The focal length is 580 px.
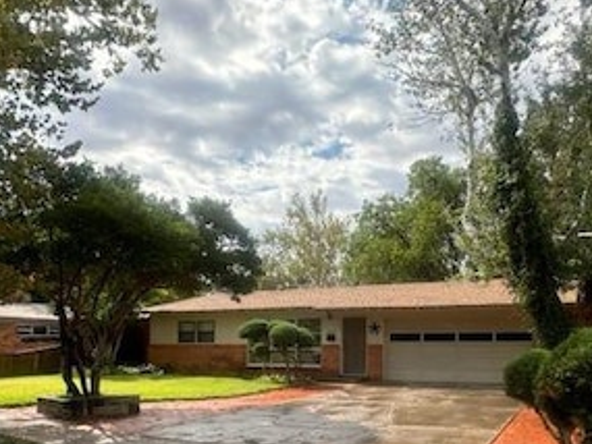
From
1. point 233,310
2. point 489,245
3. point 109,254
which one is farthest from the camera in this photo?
point 233,310

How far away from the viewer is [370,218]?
37.0 m

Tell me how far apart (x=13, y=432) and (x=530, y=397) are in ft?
28.4

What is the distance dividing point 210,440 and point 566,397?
6400 millimetres

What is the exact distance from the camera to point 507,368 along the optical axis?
4.60 m

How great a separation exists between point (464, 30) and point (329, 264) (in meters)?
26.2

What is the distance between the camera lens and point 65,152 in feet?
36.7

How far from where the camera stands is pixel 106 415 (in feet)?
37.7

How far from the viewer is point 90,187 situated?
11.2 meters

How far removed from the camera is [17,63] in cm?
940

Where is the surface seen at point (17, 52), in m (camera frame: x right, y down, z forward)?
(-3.90, -2.26, 9.21)

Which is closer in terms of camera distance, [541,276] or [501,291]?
[541,276]

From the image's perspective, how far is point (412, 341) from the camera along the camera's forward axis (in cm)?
1965

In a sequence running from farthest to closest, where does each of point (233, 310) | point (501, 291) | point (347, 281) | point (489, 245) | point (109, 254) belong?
point (347, 281) > point (233, 310) > point (501, 291) > point (489, 245) > point (109, 254)

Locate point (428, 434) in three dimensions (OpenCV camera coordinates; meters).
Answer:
(2.22, 3.56, 8.99)

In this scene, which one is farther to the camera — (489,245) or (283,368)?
(283,368)

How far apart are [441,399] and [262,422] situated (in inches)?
224

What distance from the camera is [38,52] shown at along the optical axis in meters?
9.96

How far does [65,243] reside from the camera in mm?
10818

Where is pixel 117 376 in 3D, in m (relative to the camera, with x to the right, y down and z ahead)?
(-6.44, 5.79, 21.02)

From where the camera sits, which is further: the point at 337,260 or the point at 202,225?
the point at 337,260

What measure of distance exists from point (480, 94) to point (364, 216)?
20.3 m

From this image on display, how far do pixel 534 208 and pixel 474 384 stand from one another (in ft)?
25.5
